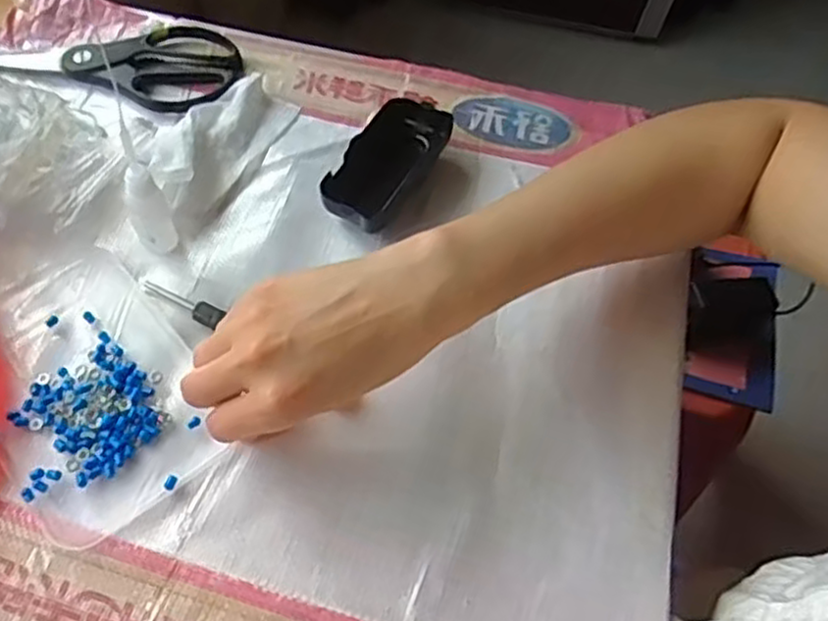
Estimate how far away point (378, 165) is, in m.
0.49
